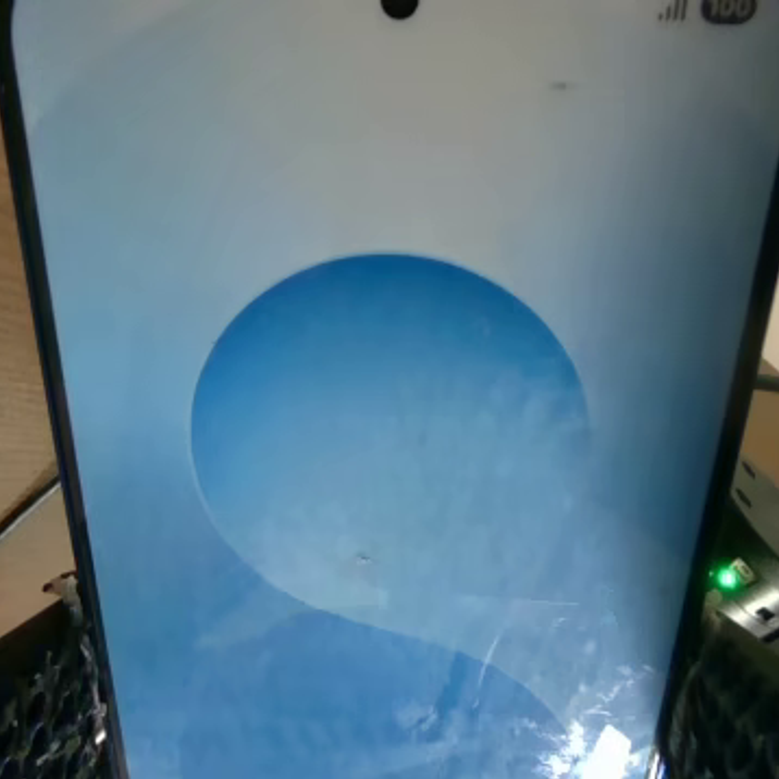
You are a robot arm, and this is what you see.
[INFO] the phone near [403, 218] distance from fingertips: 2.2 in
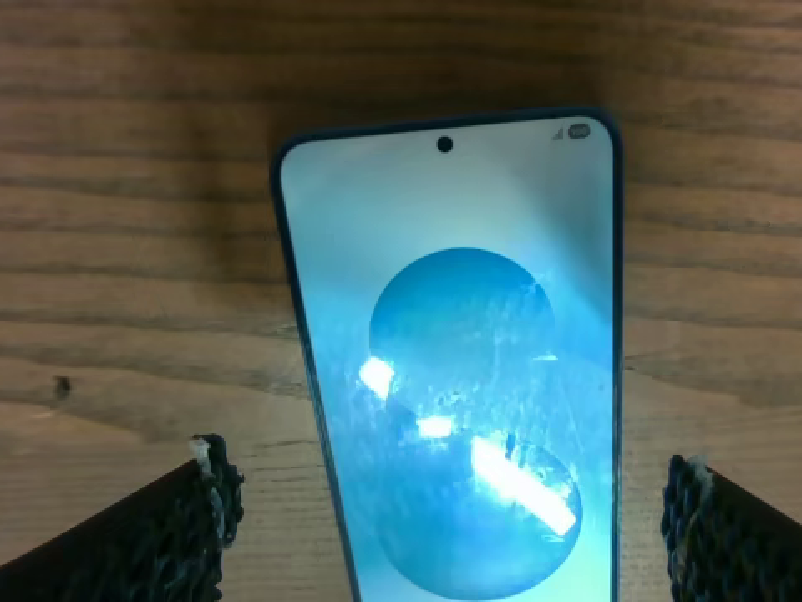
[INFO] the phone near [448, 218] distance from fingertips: 2.2 in
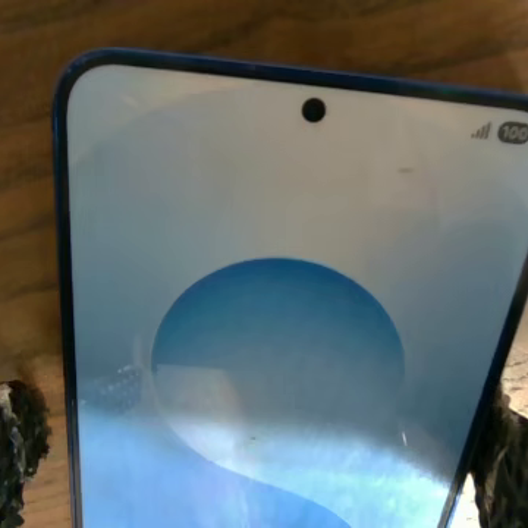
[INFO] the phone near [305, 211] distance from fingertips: 1.9 in
